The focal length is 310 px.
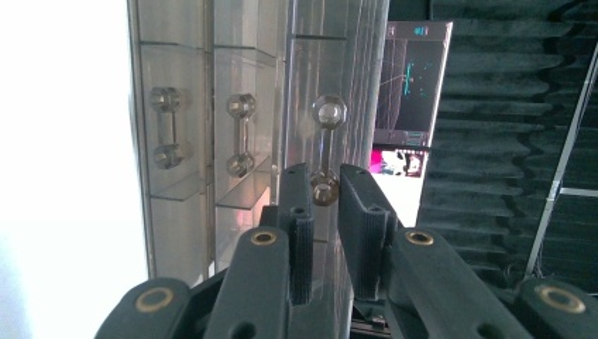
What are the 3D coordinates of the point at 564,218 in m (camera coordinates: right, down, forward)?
(1.848, 0.339, 2.110)

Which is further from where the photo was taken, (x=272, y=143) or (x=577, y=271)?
(x=577, y=271)

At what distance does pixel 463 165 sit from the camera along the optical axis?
6.824ft

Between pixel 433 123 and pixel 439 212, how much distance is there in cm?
81.4

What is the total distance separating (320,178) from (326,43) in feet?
0.15

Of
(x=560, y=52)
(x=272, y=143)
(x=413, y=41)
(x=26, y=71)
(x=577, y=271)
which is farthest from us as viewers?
(x=577, y=271)

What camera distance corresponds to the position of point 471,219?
2180mm

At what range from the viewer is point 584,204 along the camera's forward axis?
2069 millimetres

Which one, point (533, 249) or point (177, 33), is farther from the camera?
point (533, 249)

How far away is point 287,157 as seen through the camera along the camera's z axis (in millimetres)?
117

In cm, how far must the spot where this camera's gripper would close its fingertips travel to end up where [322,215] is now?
1.4

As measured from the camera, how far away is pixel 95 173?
121mm

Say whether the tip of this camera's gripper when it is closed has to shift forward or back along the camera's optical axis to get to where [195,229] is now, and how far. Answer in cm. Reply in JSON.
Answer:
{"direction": "forward", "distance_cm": 3.3}

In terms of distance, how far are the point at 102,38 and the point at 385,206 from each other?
12.1 centimetres

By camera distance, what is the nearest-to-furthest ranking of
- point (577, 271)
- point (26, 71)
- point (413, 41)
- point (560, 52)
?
point (26, 71) → point (413, 41) → point (560, 52) → point (577, 271)

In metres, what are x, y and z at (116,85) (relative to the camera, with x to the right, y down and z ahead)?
(-0.076, -0.035, 0.127)

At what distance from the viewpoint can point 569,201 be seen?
6.811ft

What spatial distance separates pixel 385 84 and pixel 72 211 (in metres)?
1.69

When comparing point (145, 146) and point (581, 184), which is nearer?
point (145, 146)

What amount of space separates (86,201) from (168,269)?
2.34 inches

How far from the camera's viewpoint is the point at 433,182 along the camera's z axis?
2135mm

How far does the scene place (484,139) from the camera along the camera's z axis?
2.02 m

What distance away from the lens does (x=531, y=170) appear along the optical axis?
2038 mm

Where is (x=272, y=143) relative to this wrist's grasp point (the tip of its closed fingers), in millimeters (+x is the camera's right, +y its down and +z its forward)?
(-19, -17, 14)

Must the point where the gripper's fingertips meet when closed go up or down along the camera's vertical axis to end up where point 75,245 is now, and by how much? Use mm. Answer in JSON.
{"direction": "down", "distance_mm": 22}

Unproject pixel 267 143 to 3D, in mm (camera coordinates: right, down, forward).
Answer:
(-13, -11, 128)
